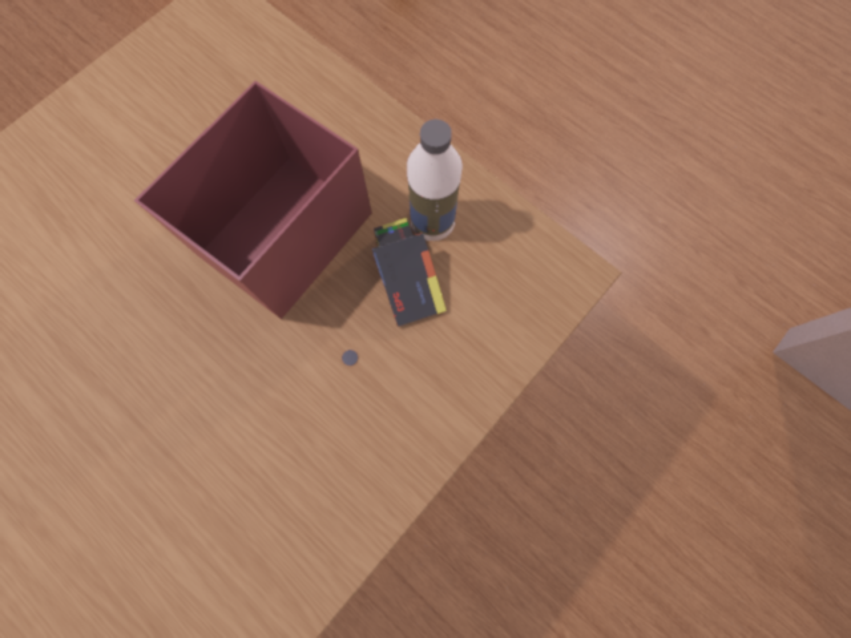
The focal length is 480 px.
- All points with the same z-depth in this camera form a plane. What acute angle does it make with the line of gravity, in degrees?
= 74
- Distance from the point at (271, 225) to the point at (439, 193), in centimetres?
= 24.0
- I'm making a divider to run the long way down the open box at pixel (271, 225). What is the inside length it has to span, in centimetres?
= 17.3
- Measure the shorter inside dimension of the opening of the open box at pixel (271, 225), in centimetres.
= 13.5
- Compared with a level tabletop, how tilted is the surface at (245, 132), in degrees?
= 90
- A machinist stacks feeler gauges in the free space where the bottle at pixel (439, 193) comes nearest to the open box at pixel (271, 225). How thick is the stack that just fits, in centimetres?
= 5.0
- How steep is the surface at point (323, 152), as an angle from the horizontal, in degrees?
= 90
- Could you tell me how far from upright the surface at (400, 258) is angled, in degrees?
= 61
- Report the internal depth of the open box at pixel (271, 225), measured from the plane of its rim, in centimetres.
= 13.5
